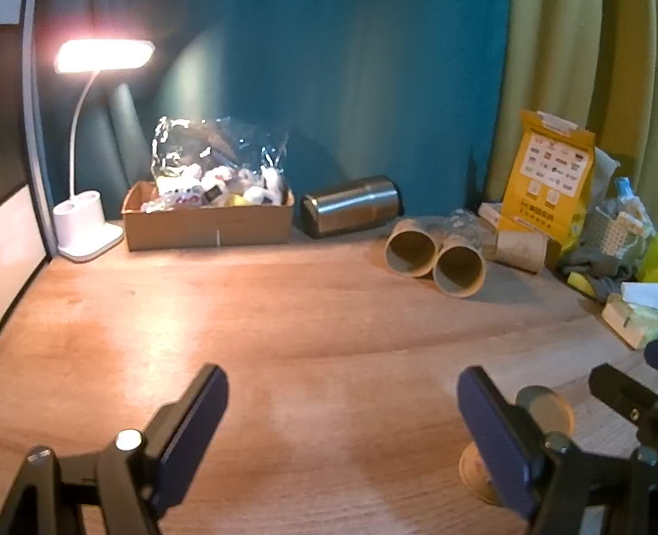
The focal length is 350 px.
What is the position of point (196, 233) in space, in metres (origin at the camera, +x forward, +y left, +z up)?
(0.486, 0.194, 0.051)

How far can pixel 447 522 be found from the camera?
0.648 feet

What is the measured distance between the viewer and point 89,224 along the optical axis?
456 millimetres

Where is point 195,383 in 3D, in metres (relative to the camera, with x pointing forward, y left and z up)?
(0.098, 0.041, -0.035)

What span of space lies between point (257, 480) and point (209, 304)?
8.76 inches

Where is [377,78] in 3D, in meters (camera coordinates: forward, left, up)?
(0.534, -0.081, 0.327)

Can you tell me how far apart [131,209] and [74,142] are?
0.158 metres

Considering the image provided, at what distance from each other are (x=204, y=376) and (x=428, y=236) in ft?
1.340

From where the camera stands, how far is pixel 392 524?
19.8 centimetres

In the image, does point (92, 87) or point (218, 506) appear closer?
point (218, 506)

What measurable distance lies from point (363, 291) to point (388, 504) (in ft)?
0.904

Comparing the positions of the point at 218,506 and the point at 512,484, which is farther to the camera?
the point at 218,506

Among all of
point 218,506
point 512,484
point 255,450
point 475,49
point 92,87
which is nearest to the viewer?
point 512,484

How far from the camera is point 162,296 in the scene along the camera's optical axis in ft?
1.293

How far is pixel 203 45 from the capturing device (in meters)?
0.429

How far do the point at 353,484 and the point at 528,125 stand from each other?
61.3 centimetres

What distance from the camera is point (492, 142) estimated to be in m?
0.663

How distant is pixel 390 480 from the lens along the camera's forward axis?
0.230 meters

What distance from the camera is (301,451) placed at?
0.248 metres

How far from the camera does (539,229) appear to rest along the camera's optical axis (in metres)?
0.547

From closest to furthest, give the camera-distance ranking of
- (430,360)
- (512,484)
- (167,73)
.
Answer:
(512,484) → (430,360) → (167,73)

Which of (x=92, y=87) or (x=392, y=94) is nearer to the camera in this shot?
(x=92, y=87)

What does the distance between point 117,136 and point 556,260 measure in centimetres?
77.1
